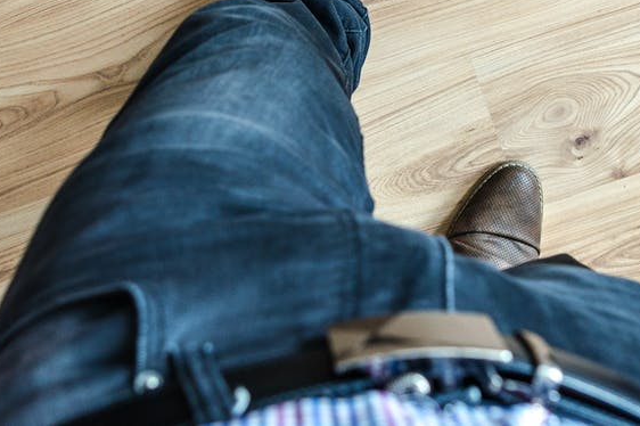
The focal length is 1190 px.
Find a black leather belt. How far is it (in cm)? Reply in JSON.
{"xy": [417, 371], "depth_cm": 56.5}
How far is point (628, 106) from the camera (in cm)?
111.7
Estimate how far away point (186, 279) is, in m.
0.606
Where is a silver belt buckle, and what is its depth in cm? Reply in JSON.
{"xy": [415, 340], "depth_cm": 56.2}
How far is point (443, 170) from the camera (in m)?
1.123
